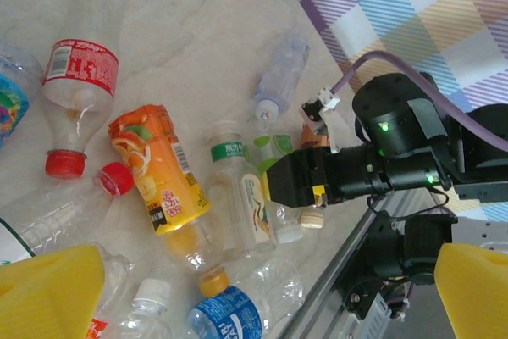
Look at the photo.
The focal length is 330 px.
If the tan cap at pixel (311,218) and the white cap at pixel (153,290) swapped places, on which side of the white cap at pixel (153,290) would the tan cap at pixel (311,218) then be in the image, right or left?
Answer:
Left
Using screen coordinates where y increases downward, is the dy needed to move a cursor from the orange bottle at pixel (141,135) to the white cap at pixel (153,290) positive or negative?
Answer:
Positive
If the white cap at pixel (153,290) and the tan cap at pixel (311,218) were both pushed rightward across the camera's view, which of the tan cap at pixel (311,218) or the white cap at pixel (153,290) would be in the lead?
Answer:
The tan cap
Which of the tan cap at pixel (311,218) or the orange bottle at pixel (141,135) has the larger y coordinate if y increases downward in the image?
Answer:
The tan cap
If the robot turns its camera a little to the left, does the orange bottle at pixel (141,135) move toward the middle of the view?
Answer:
Yes
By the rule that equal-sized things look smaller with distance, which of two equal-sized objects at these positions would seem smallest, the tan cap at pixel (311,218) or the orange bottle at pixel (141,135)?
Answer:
The tan cap
